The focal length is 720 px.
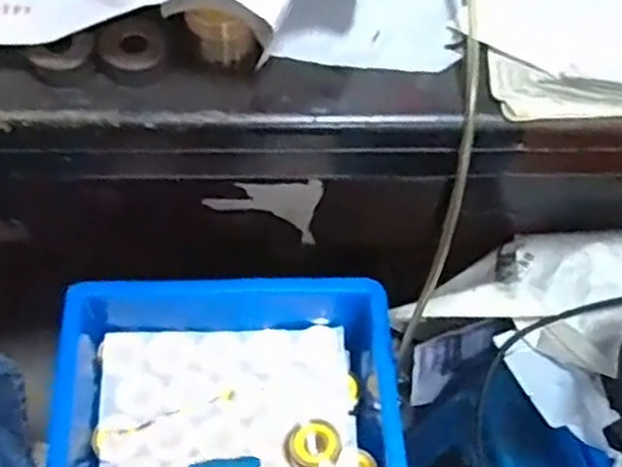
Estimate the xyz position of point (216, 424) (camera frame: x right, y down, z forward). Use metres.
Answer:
(-0.078, 0.160, 0.587)

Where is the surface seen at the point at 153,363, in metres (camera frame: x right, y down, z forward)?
(-0.134, 0.112, 0.610)

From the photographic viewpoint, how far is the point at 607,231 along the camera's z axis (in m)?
0.645

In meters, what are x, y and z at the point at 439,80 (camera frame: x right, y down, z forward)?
(0.080, -0.092, 0.467)

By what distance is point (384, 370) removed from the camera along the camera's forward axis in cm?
56.5

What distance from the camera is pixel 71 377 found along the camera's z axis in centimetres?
55.0

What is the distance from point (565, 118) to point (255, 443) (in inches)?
13.31

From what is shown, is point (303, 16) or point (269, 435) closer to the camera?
point (303, 16)

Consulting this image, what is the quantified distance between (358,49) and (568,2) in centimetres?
14.2

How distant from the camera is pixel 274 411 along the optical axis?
0.597 m

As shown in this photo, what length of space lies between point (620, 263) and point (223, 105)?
0.381 m

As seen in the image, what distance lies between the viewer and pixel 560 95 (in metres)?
0.448

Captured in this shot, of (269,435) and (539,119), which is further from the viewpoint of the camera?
(269,435)

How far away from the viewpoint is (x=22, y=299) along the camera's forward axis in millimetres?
789

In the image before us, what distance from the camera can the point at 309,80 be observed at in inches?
18.12

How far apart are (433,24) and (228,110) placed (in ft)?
0.476

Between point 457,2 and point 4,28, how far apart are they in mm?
276

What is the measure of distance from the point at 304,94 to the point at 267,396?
26.9 centimetres

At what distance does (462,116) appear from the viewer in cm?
45.4

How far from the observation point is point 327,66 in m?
0.466

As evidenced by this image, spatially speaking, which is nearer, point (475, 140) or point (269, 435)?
point (475, 140)
